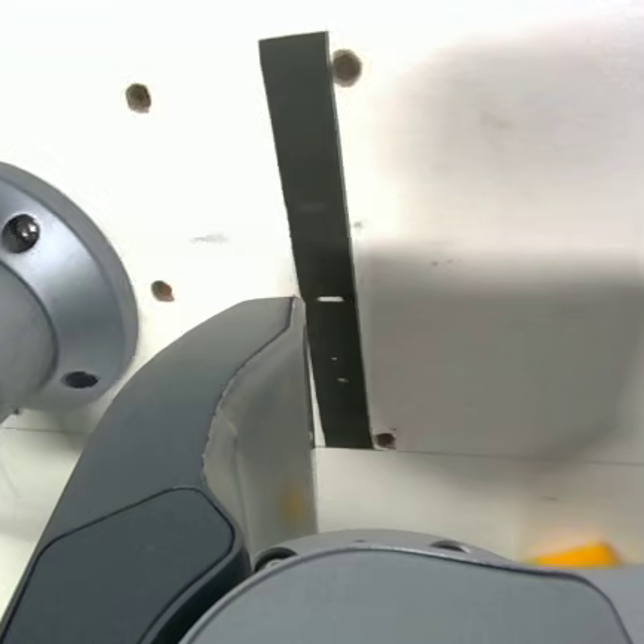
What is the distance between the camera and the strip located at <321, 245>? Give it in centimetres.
It's roughly 19.0 cm from the lens.

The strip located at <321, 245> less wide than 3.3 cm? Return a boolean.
true

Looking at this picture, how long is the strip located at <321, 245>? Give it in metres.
Somewhere around 0.148 m.

